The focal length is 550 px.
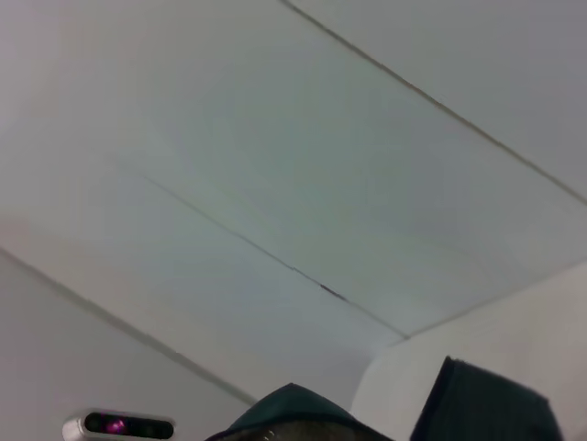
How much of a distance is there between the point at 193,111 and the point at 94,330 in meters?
0.885

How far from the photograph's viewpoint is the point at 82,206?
83.6 centimetres

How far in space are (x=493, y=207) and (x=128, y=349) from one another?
1.019m

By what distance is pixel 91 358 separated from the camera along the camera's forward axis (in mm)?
1255

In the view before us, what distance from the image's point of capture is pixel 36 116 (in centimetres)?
67.7

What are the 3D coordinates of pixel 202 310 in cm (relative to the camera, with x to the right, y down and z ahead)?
(-16.7, 15.0, 94.8)

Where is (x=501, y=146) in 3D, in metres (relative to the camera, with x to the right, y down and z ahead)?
(0.158, -0.059, 0.438)

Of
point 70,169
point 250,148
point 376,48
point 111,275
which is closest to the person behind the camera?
point 376,48

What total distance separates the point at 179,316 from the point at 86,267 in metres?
0.197

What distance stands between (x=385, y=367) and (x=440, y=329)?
0.390 feet

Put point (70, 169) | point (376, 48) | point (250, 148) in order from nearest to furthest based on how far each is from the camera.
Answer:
point (376, 48), point (250, 148), point (70, 169)

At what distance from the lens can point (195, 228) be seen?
0.736 metres

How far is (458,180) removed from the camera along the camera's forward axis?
483 mm

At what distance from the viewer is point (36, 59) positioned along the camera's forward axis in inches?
23.01

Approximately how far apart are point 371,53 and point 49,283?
109.1 cm

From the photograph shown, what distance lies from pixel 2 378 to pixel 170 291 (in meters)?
0.526

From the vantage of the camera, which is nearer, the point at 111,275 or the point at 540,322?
the point at 540,322

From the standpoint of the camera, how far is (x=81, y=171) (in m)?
0.746

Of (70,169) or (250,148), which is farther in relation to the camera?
(70,169)

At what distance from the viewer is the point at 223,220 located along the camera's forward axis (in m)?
0.691

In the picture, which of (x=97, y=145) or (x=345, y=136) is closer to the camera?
(x=345, y=136)

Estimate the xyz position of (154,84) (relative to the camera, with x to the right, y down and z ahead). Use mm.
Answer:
(-140, -132, 539)

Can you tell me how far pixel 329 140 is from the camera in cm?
50.3
